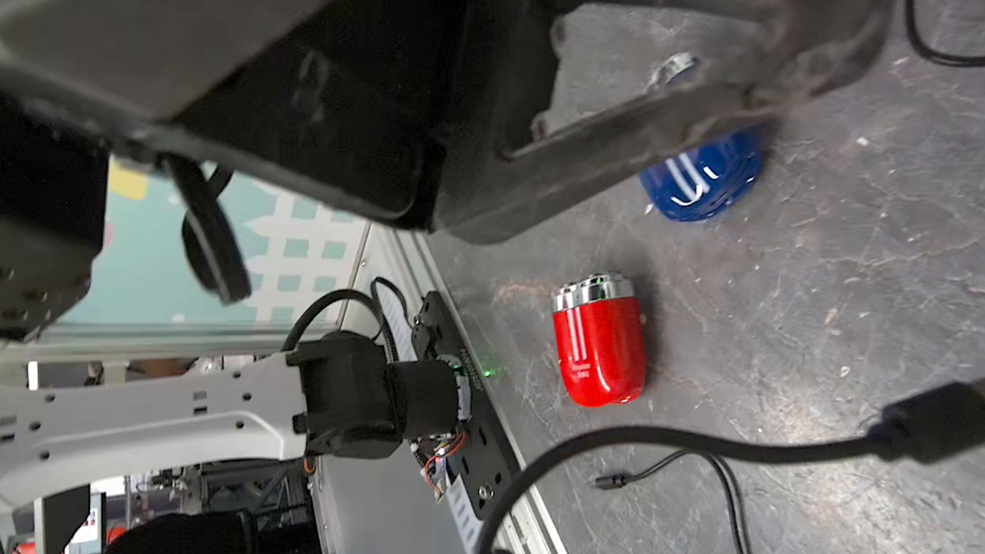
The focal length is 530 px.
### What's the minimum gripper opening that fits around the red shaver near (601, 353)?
approx. 1.9 inches

